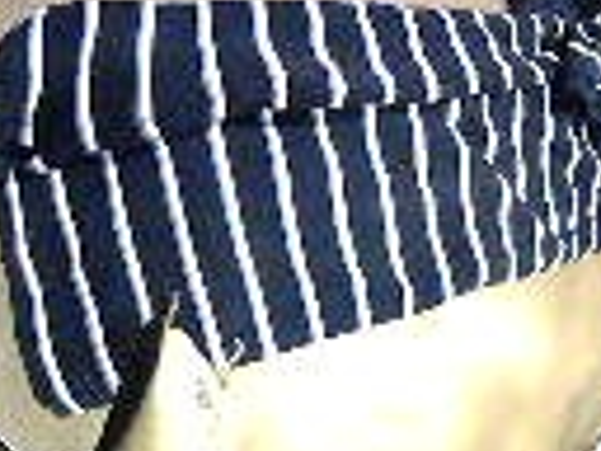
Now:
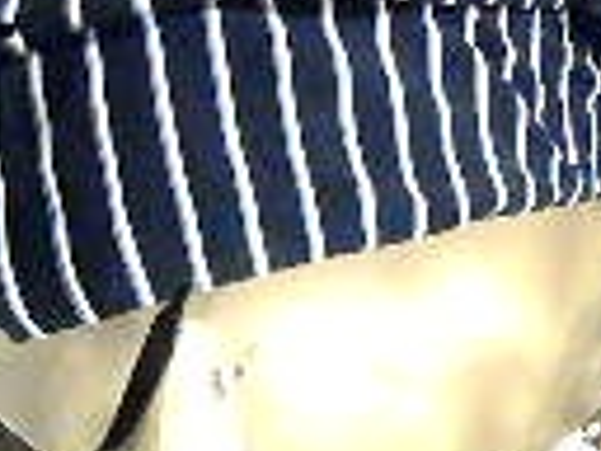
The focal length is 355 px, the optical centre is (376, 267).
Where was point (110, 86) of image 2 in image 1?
[128, 201]
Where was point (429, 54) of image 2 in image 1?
[415, 149]
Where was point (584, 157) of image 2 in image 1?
[565, 225]
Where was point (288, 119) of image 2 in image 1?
[288, 222]
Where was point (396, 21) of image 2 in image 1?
[384, 119]
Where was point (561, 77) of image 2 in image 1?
[542, 149]
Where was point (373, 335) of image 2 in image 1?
[370, 398]
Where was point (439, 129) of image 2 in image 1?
[425, 218]
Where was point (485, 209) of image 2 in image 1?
[471, 284]
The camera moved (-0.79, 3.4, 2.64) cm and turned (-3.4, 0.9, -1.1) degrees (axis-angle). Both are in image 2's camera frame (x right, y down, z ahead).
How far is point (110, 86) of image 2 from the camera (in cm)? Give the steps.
Match in image 1: (128, 201)
Lens distortion: too large to triangulate
Estimated depth ≈ 11.7 cm
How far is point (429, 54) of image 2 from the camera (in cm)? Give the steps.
Match in image 1: (415, 149)
Lens distortion: too large to triangulate
Estimated depth ≈ 17.7 cm
